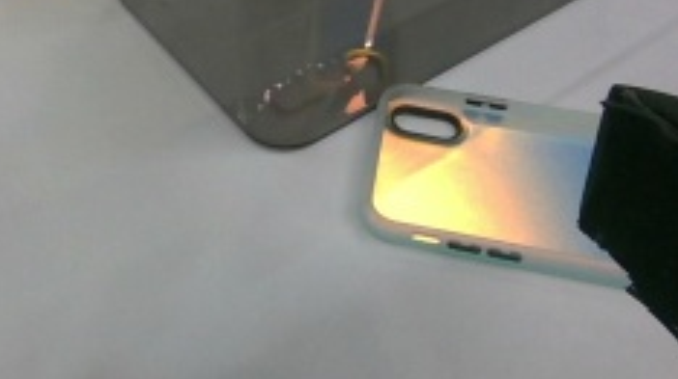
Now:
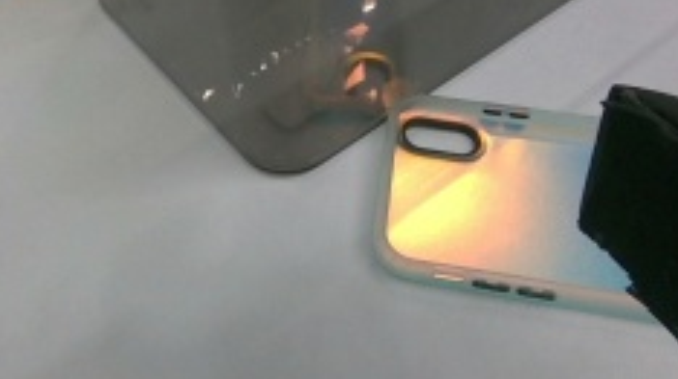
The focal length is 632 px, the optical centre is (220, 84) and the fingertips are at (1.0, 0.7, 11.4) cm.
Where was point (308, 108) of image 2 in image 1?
[307, 93]
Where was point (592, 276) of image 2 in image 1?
[558, 243]
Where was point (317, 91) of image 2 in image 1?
[316, 77]
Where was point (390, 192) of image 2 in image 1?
[378, 167]
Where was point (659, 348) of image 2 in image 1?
[626, 315]
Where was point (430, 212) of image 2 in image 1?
[413, 185]
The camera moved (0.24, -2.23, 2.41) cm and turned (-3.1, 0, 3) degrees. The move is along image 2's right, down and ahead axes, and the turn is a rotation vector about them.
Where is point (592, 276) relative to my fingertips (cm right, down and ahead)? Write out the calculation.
Match in image 1: (558, 243)
Lens distortion: small
With the camera's turn undone = (558, 243) rotated by (3.1, 0, -3) degrees = (561, 190)
Disparity in y = 190 - 276 = -86 px
Pixels from centre = 190 - 84 = 106 px
Depth = (focal length · move down - pixels from centre · move ahead) / disparity = (632 · (-2.23) - 106 · 2.41) / (-86) = (-1409.36 - 255.46) / (-86) = -1664.82 / (-86) = 19.4 cm
Right of the camera = (x - centre x) · depth / focal length = (592 - 220) · 19.4 / 632 = 11.4 cm
Down from the camera = (y - centre y) · depth / focal length = (276 - 84) · 19.4 / 632 = 5.9 cm
Offset = (right, down, depth) - fingertips = (11.4, 5.9, 19.4) - (1.0, 0.7, 11.4) = (10.4, 5.2, 8.0) cm
Would the fingertips close on that exact spot? no
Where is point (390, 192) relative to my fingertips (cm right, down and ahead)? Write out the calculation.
Match in image 1: (378, 167)
Lens distortion: small
With the camera's turn undone = (378, 167) rotated by (3.1, 0, -3) degrees = (380, 124)
Disparity in y = 124 - 192 = -68 px
Pixels from centre = 124 - 84 = 40 px
Depth = (focal length · move down - pixels from centre · move ahead) / disparity = (632 · (-2.23) - 40 · 2.41) / (-68) = (-1409.36 - 96.4) / (-68) = -1505.76 / (-68) = 22.1 cm
Right of the camera = (x - centre x) · depth / focal length = (390 - 220) · 22.1 / 632 = 5.9 cm
Down from the camera = (y - centre y) · depth / focal length = (192 - 84) · 22.1 / 632 = 3.8 cm
Offset = (right, down, depth) - fingertips = (5.9, 3.8, 22.1) - (1.0, 0.7, 11.4) = (4.9, 3.1, 10.7) cm
Would the fingertips close on that exact spot? no
